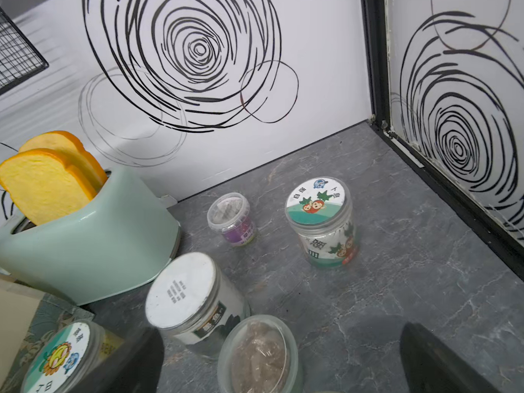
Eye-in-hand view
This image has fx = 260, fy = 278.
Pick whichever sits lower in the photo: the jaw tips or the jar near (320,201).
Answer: the jaw tips
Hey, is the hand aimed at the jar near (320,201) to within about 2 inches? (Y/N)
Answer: N
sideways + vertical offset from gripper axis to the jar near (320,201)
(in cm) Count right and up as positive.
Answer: (4.5, -6.2)
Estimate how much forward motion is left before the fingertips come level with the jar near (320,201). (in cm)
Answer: 21.5
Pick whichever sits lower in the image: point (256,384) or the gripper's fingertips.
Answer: point (256,384)
